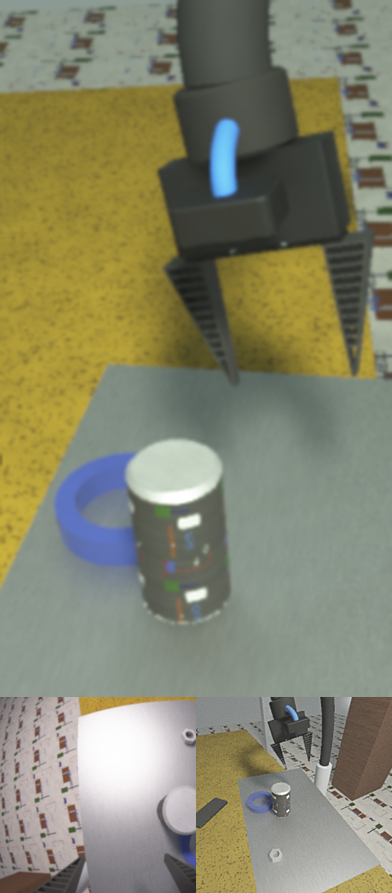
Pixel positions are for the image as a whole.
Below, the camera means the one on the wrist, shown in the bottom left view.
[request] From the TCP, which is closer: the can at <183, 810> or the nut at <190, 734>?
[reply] The can
